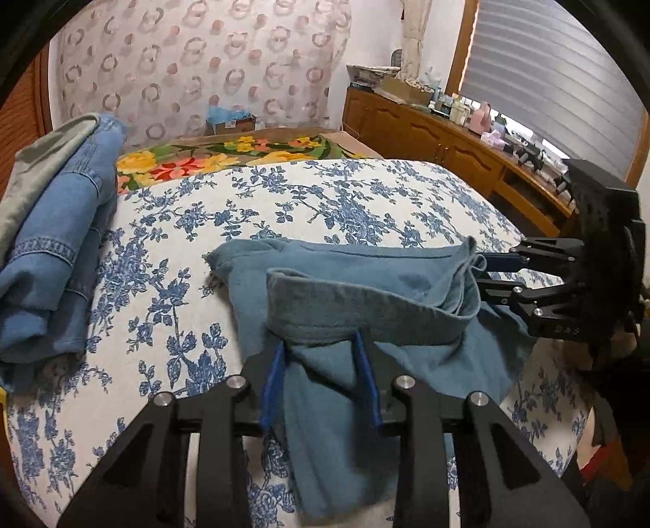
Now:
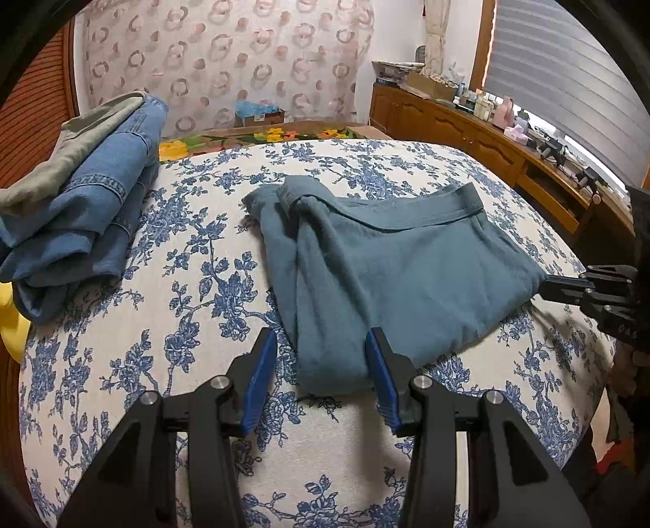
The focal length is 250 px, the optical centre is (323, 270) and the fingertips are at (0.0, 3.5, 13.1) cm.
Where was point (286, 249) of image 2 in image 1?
[258, 323]
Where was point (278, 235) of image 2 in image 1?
[249, 305]
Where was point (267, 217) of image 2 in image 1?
[235, 284]
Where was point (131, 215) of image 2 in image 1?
[85, 274]
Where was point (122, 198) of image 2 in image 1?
[72, 261]
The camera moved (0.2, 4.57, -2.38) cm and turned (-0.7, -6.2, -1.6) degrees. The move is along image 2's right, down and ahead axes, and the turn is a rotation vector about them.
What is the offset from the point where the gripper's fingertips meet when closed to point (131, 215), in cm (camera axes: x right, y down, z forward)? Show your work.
In image 1: (85, 274)
Lens distortion: too large to triangulate
Depth ≈ 17.3 cm
Right of the camera ≈ -17.4 cm
Down from the camera ≈ -5.0 cm
Offset = (right, down, depth) - fingertips = (-17.4, -5.0, 17.3) - (0.0, 3.5, 13.1) = (-17.4, -8.5, 4.2) cm
Between the fingers? no
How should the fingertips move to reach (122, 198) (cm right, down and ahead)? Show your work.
In image 1: (72, 261)
Lens distortion: too large to triangulate
Depth ≈ 14.6 cm
Right of the camera ≈ -16.1 cm
Down from the camera ≈ -5.8 cm
Offset = (right, down, depth) - fingertips = (-16.1, -5.8, 14.6) - (0.0, 3.5, 13.1) = (-16.1, -9.3, 1.5) cm
Between the fingers? no
